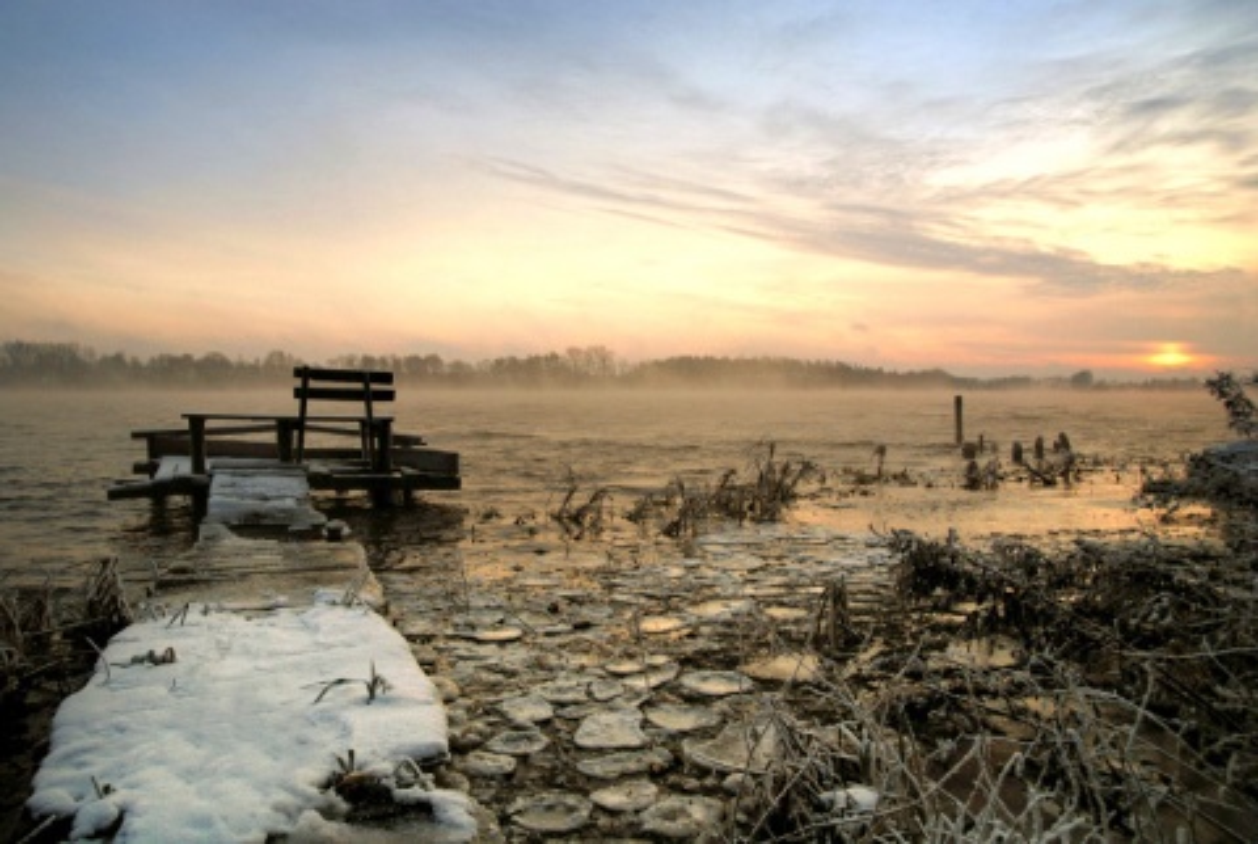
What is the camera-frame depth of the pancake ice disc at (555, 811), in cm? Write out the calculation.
Edge pixels: (507, 811), (592, 811)
Actual span across the line of sight ≈ 36.0 cm
Span in the image = 592 - 507 = 85 px
Focal length ≈ 820 px
Distance from the camera = focal length * actual span / span in the image = 820 * 36.0 / 85 = 347.3 cm
